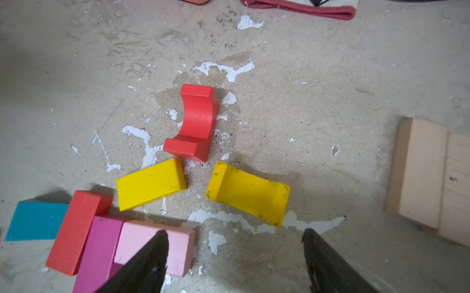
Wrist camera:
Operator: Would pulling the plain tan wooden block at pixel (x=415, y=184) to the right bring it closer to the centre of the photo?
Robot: no
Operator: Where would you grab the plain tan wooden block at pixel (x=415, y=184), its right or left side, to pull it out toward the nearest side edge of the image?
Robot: right
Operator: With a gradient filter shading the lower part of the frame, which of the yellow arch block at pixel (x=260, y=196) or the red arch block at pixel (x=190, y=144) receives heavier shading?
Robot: the yellow arch block
